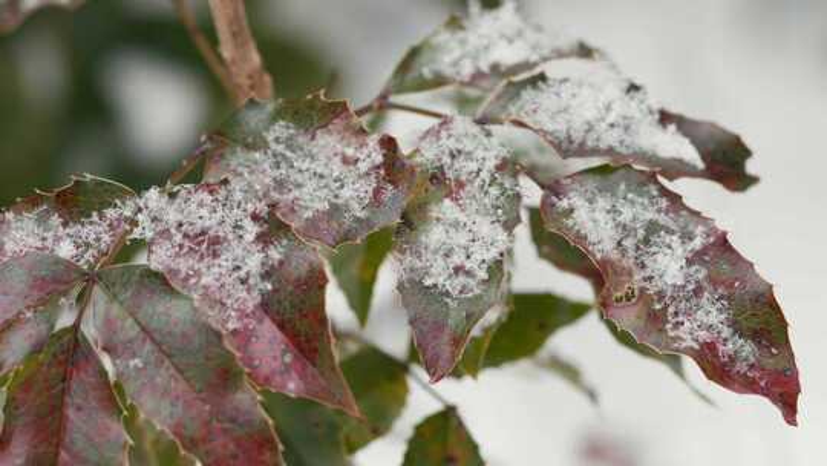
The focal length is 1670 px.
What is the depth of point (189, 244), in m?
0.258
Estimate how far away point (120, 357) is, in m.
0.253
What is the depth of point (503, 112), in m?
0.295
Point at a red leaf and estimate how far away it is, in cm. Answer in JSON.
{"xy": [677, 281], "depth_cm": 26.0}
